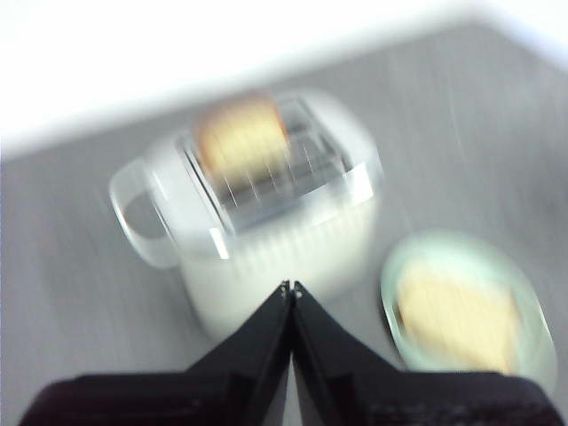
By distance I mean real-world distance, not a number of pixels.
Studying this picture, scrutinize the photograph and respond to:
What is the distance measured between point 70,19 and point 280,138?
1.431 feet

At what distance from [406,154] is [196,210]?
1.505 ft

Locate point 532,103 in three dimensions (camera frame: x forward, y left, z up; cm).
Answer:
(83.0, -49.4, 22.6)

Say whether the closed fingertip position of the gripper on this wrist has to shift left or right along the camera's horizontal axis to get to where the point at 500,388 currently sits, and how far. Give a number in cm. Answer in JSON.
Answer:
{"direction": "right", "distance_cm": 2.8}

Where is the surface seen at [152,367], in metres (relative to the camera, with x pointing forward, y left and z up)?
(0.495, 0.169, -0.189)

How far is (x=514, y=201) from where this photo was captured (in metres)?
0.664

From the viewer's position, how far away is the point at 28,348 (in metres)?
0.508

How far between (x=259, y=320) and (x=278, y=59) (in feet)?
2.888

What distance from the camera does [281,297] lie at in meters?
0.116

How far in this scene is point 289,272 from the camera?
1.571 feet

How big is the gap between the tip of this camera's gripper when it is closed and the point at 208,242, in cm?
27.2

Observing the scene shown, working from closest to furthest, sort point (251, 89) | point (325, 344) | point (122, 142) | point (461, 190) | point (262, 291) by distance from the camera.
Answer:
1. point (325, 344)
2. point (262, 291)
3. point (461, 190)
4. point (122, 142)
5. point (251, 89)

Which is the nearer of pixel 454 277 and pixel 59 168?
pixel 454 277

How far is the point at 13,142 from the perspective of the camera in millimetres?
726

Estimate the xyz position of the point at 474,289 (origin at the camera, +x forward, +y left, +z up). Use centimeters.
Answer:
(54.2, -24.6, -10.2)

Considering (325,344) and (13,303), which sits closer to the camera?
(325,344)

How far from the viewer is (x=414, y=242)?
2.008 ft

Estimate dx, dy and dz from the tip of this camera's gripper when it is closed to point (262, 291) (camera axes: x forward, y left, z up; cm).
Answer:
(34.6, 3.4, -6.6)

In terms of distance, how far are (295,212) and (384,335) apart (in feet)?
0.733

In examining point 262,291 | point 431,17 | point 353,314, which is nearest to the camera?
point 262,291

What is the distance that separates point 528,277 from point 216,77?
67.6cm

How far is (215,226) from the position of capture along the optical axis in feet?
1.323

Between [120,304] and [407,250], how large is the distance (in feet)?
1.360

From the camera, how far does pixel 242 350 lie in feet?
0.284

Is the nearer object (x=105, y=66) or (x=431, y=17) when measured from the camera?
(x=105, y=66)

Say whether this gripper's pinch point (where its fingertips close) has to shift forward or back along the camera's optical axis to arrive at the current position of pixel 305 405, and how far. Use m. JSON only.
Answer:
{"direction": "back", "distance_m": 0.034}

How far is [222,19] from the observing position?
30.12 inches
